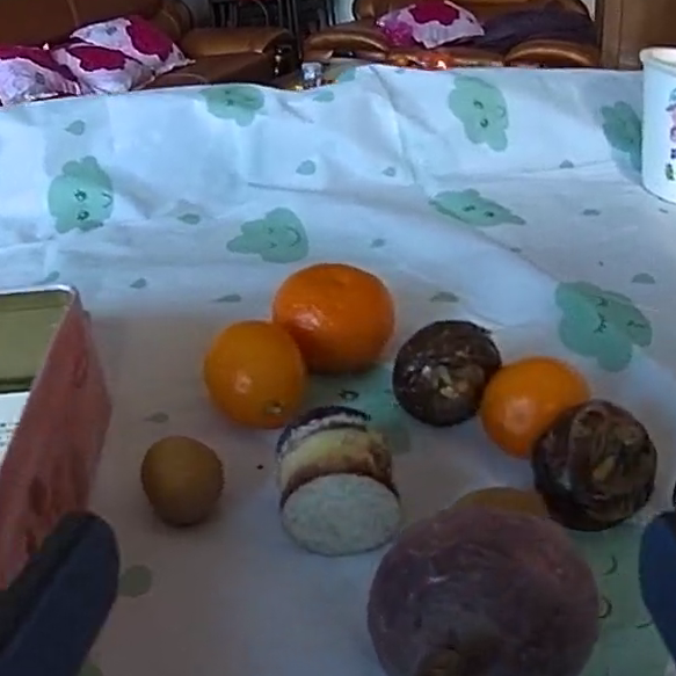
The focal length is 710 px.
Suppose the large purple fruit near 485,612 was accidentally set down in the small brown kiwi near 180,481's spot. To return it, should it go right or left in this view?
Right.

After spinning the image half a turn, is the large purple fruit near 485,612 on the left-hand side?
Yes.

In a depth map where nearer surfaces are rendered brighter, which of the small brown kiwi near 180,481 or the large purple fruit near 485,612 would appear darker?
The small brown kiwi.

